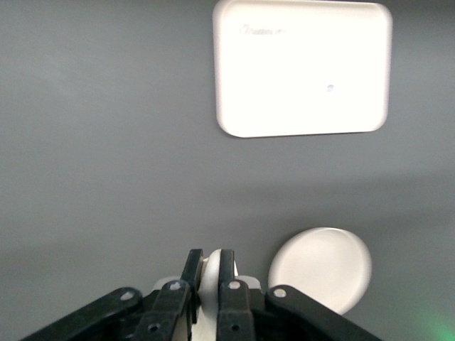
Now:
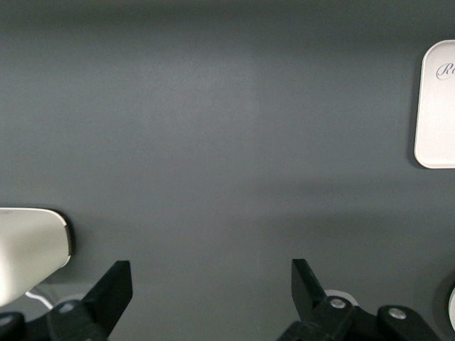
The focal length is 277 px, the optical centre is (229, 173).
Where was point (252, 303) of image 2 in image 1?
[56, 313]
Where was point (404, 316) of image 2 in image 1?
on the gripper
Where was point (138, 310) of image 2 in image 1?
out of view
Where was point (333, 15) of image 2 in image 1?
out of view
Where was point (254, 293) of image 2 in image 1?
[58, 300]
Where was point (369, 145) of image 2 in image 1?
[171, 112]
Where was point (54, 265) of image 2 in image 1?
out of view
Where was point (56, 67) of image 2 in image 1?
out of view
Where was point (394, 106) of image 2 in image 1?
[193, 68]
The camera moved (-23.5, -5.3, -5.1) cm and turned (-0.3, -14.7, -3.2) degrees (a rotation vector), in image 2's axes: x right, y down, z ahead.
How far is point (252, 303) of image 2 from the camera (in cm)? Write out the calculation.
In image 1: (56, 313)
Lens distortion: small
Without the rotation = (56, 313) rotated by (0.3, 14.7, 3.2) degrees = (137, 288)
Parallax in x = 137 − 252 = -115 px
Pixels from centre = 137 − 229 = -92 px
Depth = (focal length × move right − pixels from centre × move ahead) / parallax = (277 × (-23.5) − (-92) × (-5.1)) / (-115) = (-6509.5 − 469.2) / (-115) = -6978.7 / (-115) = 60.7 cm
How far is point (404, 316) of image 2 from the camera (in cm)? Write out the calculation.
In image 1: it moves with the camera, so can't triangulate
Depth by eye ≈ 9.4 cm
